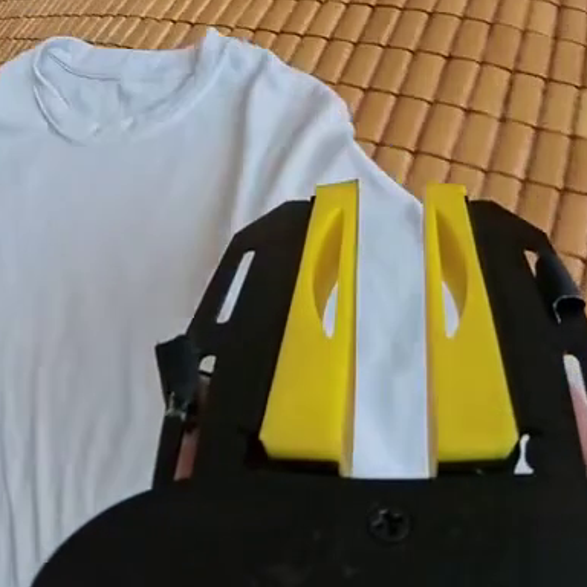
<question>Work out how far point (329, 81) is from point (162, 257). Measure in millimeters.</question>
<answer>179 millimeters</answer>
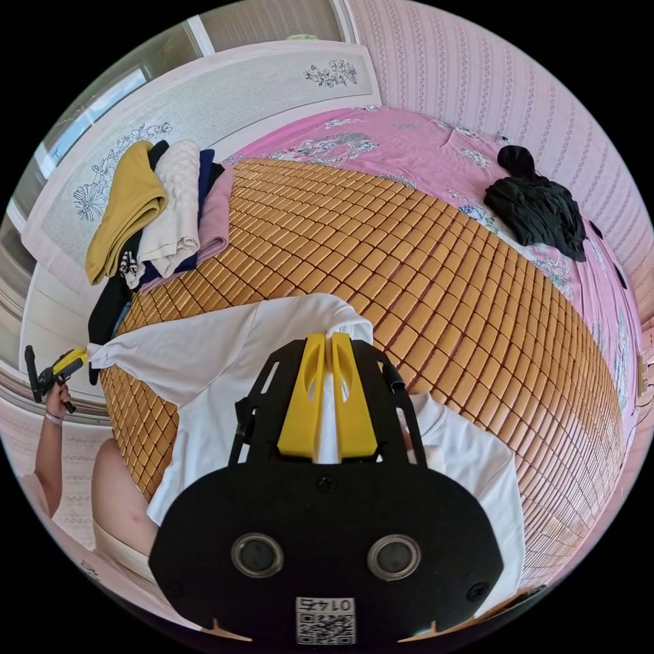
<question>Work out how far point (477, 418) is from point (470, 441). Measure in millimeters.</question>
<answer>33 millimeters</answer>
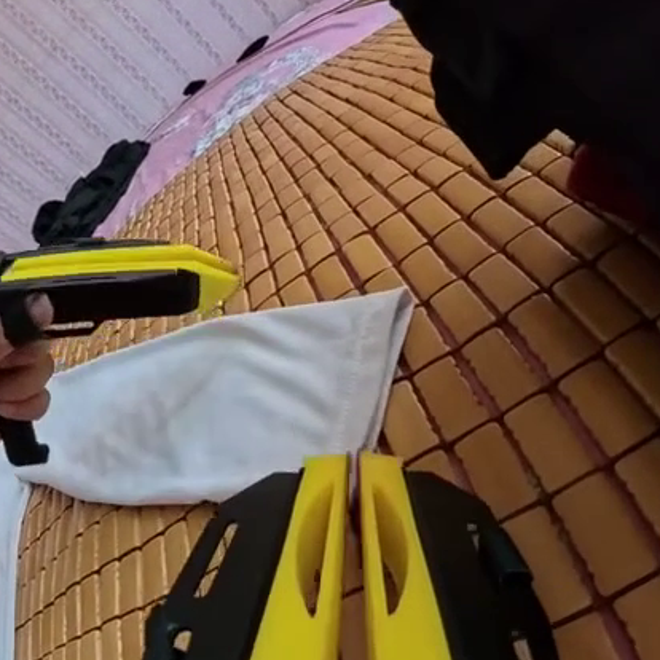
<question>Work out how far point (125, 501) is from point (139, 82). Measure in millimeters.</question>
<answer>2022 millimeters</answer>
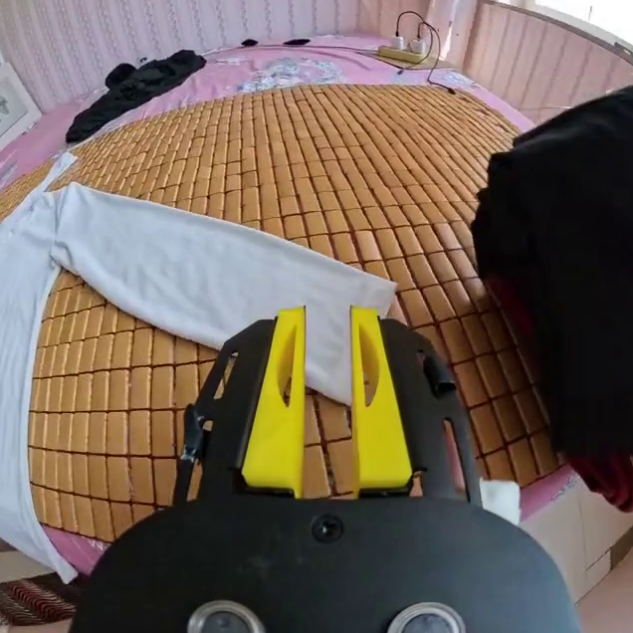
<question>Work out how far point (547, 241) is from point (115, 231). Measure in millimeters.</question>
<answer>541 millimeters</answer>
